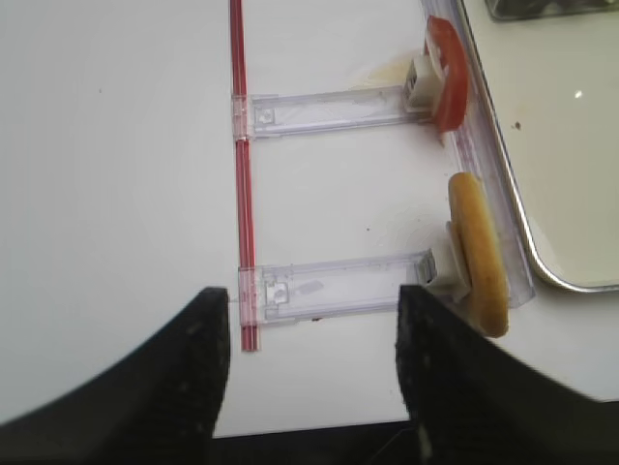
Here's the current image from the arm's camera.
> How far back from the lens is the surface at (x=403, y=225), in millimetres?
approx. 335 mm
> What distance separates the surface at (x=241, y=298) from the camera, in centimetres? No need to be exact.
approx. 32 cm
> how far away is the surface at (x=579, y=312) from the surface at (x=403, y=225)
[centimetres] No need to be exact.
approx. 12 cm
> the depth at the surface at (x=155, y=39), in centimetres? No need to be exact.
approx. 41 cm
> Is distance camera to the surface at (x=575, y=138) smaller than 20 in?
yes
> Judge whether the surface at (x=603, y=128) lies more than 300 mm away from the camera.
yes
